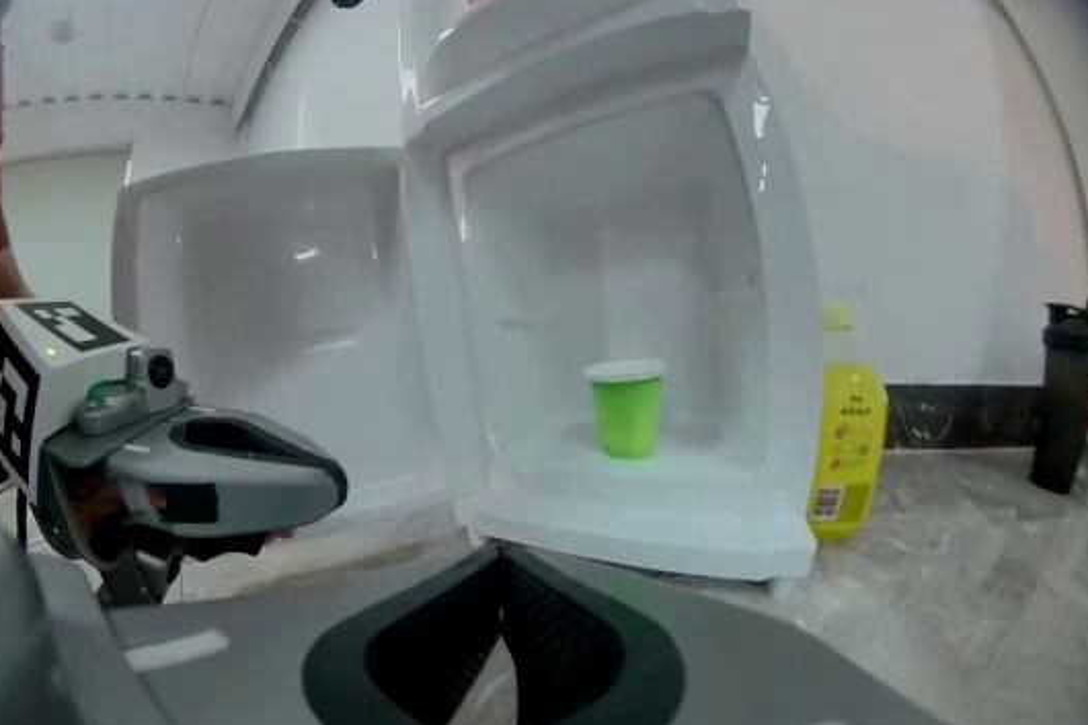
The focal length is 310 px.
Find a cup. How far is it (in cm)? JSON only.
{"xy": [625, 409], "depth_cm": 24.7}
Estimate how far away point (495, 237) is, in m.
0.287
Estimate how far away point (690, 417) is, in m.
0.319
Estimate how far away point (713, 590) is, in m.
0.179
